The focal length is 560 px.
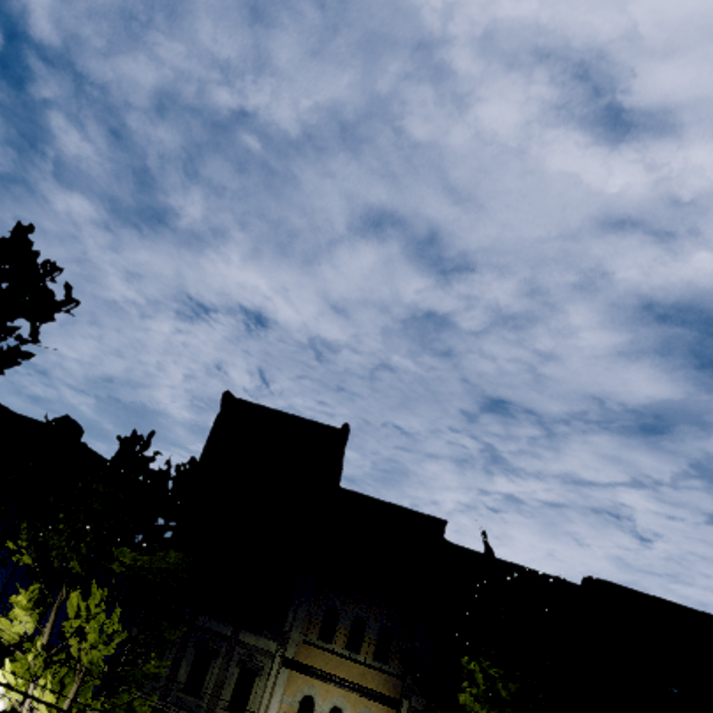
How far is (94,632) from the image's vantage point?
15.1 m

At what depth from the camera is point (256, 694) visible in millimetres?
18807

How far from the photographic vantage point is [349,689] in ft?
62.6

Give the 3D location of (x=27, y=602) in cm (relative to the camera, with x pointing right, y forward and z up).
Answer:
(-887, 1424, -657)

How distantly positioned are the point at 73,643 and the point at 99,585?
3.67 meters

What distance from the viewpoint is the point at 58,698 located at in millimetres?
16044

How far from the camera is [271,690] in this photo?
1871 centimetres

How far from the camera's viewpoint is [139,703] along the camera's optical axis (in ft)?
53.0

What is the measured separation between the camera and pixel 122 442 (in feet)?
56.5

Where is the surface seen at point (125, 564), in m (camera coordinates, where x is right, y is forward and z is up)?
(-6.93, 16.10, -6.13)

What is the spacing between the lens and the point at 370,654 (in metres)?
19.6

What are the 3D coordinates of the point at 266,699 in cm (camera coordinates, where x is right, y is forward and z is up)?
(-313, 1862, -1129)

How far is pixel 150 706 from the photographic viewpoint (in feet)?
59.0
